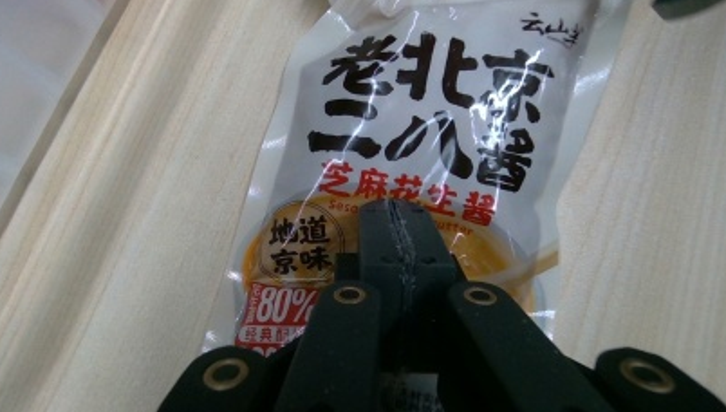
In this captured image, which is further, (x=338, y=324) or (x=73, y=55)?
(x=73, y=55)

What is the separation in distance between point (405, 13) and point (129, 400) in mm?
129

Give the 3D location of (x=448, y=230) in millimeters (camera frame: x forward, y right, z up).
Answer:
(87, 19, -5)

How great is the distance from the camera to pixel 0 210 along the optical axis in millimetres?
108

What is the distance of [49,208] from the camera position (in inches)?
4.48

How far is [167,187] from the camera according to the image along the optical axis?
117 mm

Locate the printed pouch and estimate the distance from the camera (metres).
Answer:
(425, 91), 0.101 metres

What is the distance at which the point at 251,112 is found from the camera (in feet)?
0.403

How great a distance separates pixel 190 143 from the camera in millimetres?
120

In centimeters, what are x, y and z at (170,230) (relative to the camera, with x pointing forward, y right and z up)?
(11.4, -5.7, -0.7)

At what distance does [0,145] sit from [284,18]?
3.47 inches

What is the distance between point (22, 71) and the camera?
3.87 inches

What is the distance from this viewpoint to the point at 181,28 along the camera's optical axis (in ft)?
0.421

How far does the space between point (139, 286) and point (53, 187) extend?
41mm

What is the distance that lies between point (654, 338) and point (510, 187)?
64 millimetres

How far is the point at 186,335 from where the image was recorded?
0.354 ft

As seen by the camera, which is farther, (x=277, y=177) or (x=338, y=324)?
(x=277, y=177)

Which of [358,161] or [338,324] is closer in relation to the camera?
[338,324]
